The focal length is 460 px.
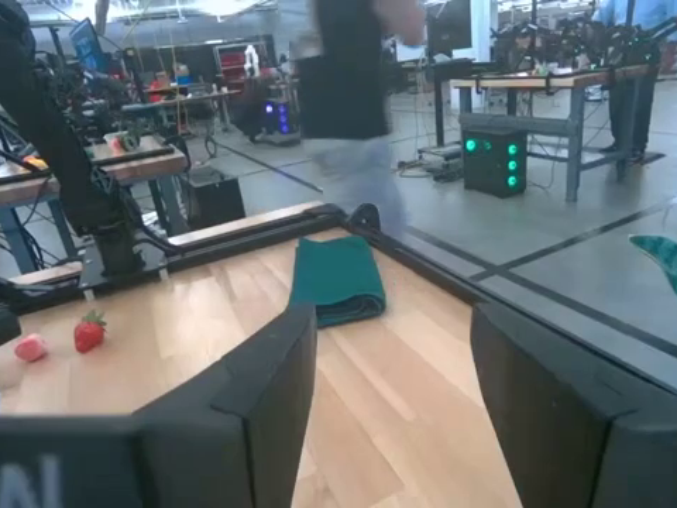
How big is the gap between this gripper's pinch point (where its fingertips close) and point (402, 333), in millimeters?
401

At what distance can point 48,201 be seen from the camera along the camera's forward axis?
1.780 meters

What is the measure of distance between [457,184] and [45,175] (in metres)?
2.869

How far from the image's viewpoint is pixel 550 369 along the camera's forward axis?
69mm

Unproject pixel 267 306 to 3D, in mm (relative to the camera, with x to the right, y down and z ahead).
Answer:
(-92, 68, 598)

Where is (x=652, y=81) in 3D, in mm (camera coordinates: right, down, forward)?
(2187, -1204, 3067)

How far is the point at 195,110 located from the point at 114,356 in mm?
4881

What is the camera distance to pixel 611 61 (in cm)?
292.3

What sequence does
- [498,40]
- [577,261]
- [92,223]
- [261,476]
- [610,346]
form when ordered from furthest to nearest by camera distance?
[498,40] > [577,261] > [610,346] > [92,223] > [261,476]

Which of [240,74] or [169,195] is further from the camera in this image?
[240,74]

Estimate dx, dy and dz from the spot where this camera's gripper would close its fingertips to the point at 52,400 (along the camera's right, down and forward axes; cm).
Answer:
(-30.5, 13.1, 36.5)

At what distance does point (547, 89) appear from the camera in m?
2.924

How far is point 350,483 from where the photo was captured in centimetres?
33.0

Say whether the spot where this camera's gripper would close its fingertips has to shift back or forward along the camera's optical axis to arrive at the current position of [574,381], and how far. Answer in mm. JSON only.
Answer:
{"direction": "back", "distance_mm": 44}

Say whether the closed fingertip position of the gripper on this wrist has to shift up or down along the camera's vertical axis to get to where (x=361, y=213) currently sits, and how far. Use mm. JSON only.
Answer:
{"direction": "up", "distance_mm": 88}

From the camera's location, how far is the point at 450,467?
32.9 cm

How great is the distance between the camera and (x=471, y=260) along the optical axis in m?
2.446

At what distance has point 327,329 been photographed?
52.7 centimetres

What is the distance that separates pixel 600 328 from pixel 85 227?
5.901 ft

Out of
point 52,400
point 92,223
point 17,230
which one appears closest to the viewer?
point 52,400

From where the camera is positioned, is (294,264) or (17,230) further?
(17,230)

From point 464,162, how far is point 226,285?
121.93 inches

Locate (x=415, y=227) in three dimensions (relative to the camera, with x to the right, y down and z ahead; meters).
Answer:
(0.504, -0.171, 2.974)

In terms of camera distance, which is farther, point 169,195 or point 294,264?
point 169,195

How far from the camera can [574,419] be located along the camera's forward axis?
0.063m

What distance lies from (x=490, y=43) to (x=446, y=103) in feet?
2.136

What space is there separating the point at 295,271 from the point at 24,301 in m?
0.402
